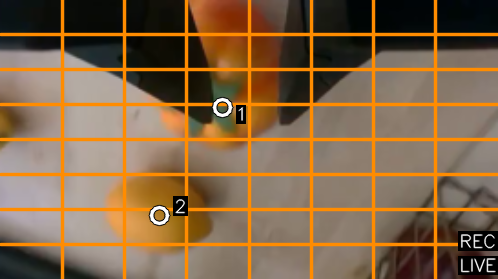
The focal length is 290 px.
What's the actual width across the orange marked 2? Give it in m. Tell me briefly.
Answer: 0.075 m wide.
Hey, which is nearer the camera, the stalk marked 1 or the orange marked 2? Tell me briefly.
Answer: the stalk
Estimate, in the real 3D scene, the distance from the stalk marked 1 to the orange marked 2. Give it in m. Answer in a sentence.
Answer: They're about 0.108 m apart.
